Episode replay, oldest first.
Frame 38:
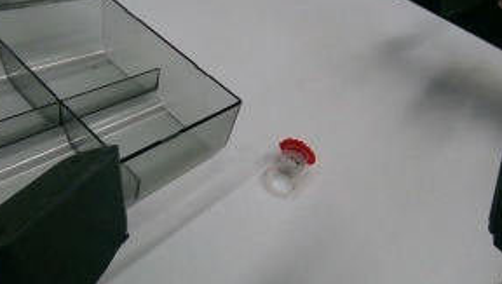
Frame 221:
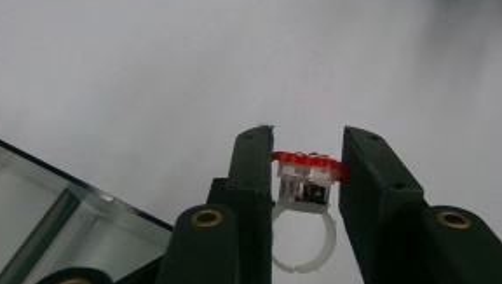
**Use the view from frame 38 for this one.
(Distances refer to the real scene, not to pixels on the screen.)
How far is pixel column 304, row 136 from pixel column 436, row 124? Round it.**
14 cm

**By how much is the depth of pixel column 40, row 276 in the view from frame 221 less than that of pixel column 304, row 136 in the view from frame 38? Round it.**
10 cm

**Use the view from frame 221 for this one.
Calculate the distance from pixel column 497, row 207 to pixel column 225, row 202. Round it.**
18 cm

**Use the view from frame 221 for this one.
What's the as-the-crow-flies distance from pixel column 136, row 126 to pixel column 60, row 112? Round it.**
4 cm

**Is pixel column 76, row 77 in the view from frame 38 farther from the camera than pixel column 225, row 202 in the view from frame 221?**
yes

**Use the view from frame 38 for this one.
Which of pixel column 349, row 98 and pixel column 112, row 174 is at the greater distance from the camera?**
pixel column 349, row 98

